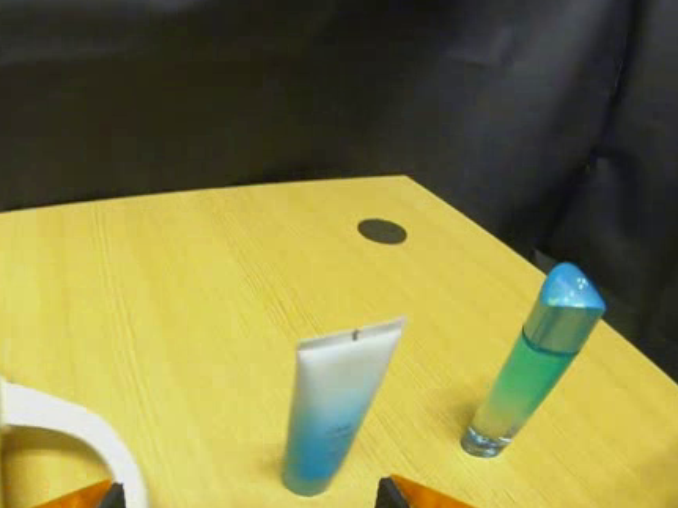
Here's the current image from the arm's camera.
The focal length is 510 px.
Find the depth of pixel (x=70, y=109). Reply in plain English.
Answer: Pixel (x=70, y=109) sits about 40.7 cm away.
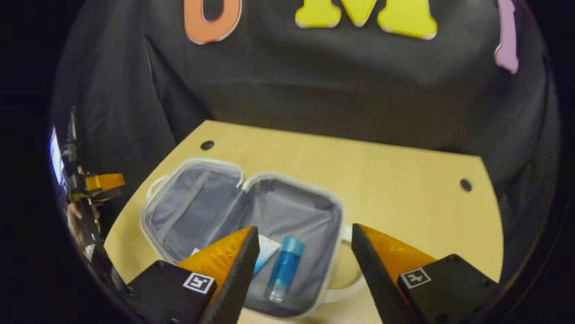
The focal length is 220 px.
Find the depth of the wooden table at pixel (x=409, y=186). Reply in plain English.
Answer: The wooden table at pixel (x=409, y=186) sits about 47.3 cm away.
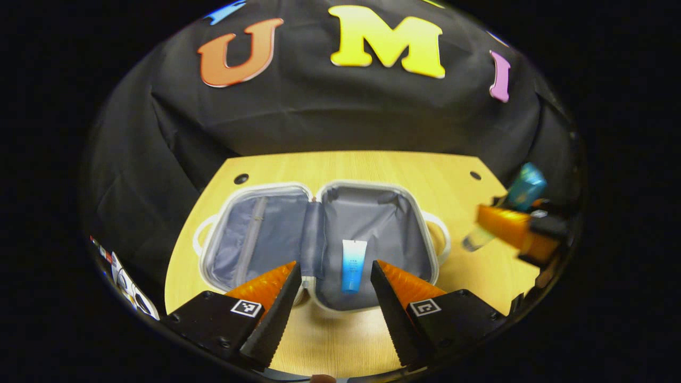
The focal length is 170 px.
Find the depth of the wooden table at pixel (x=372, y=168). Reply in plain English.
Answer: The wooden table at pixel (x=372, y=168) sits about 50.6 cm away.
